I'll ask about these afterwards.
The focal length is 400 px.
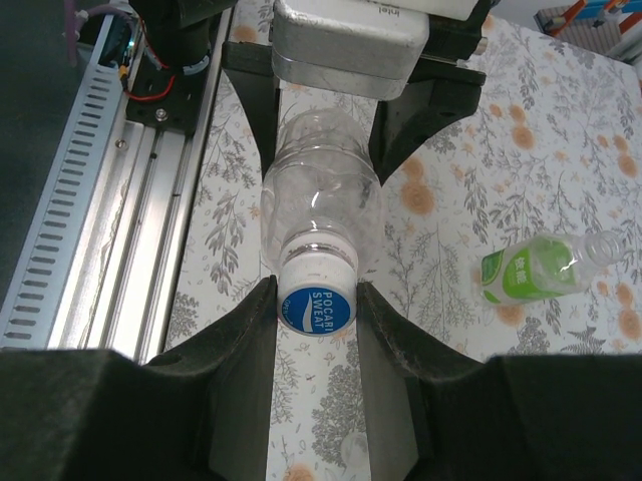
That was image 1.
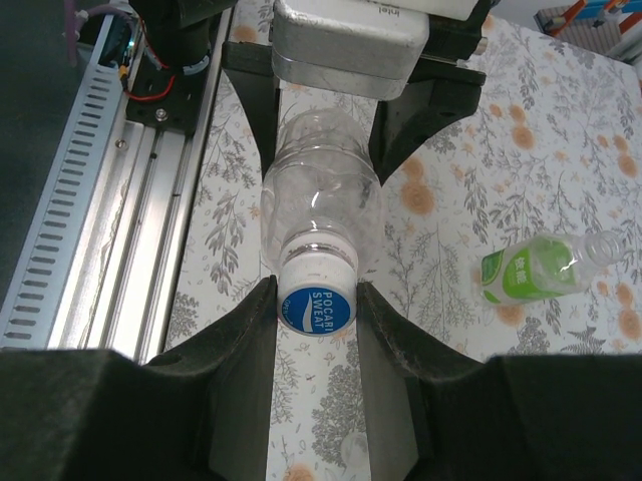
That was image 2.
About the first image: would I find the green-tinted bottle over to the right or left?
right
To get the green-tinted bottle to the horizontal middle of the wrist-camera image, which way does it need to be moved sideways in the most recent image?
left
